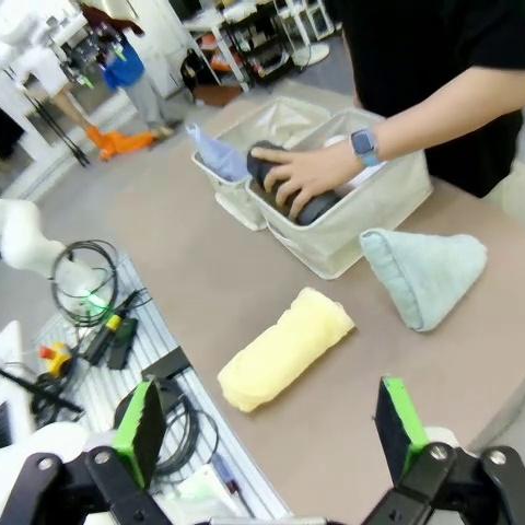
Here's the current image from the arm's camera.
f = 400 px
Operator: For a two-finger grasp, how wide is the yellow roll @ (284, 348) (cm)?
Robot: 8.7 cm
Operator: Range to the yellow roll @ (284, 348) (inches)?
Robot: 23.0 in
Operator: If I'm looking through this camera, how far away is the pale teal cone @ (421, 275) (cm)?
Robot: 50.0 cm
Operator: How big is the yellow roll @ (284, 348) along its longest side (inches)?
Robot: 8.8 in
